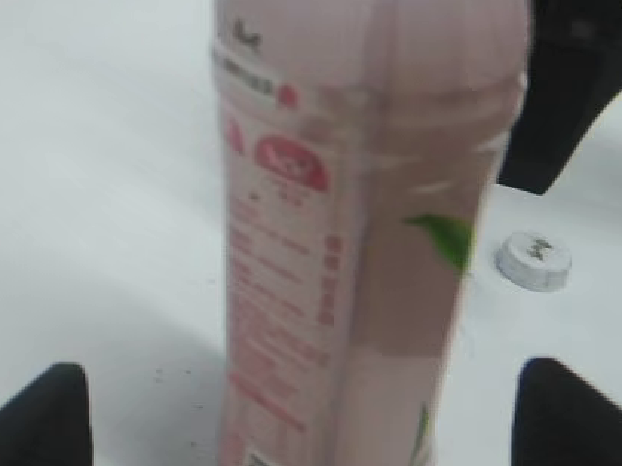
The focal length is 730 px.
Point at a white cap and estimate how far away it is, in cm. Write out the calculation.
Position in the image: (535, 260)
Edge pixels: (502, 248), (567, 276)
Apparent size = √((567 − 502)² + (276 − 248)²) = 71 px
True size ≈ 2.9 cm
Distance from the camera = focal length × true size ÷ apparent size = 730 × 2.9 ÷ 71 = 29.8 cm
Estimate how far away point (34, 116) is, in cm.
40.2
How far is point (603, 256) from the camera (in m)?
0.34
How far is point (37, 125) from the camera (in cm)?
39.5
